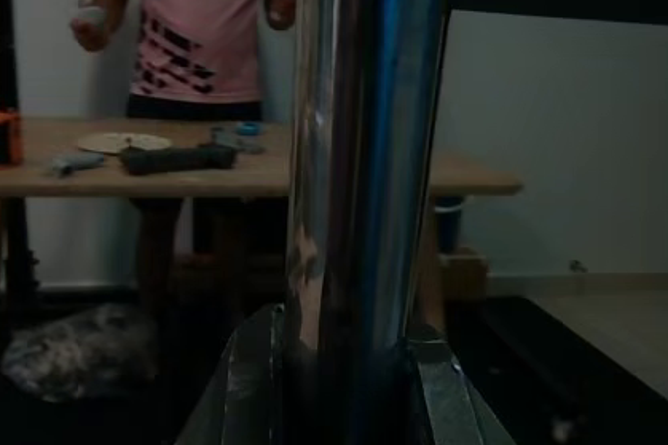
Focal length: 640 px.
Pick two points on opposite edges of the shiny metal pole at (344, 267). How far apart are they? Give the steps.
True size ≈ 1.6 cm
Edges: (287, 261), (414, 276)
Size in pixels = √((414 - 287)² + (276 - 261)²) = 128 px
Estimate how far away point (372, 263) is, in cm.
7.5
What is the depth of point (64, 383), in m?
1.441
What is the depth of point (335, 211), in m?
0.074
